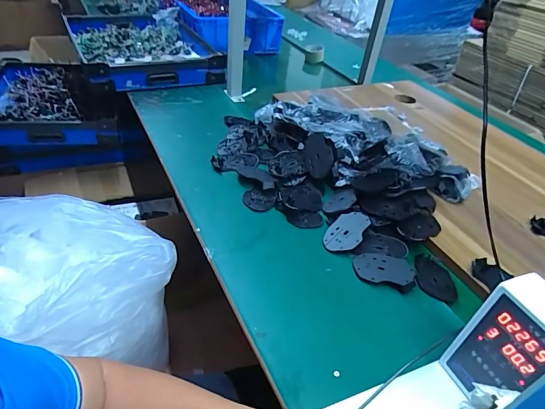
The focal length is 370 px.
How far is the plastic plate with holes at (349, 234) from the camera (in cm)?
74.6
